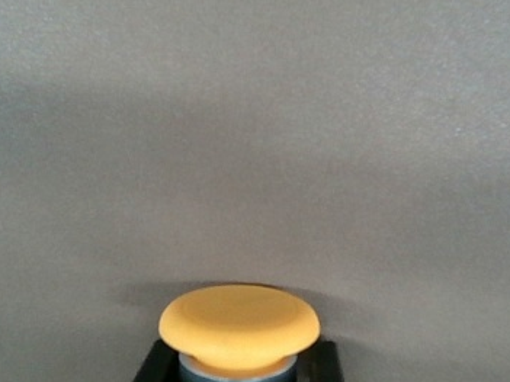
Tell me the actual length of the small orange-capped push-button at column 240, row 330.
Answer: 3.7 cm
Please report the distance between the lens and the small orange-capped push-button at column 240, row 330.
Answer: 12.8 cm
